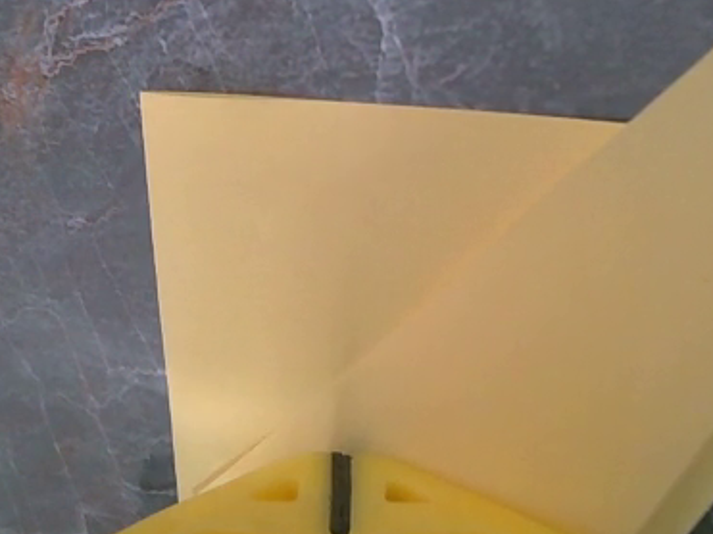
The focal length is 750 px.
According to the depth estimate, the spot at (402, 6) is 0.074 m from the camera.
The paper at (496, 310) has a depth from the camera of 0.077 m.
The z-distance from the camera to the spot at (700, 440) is 0.070 m.
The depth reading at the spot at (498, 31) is 0.069 m.
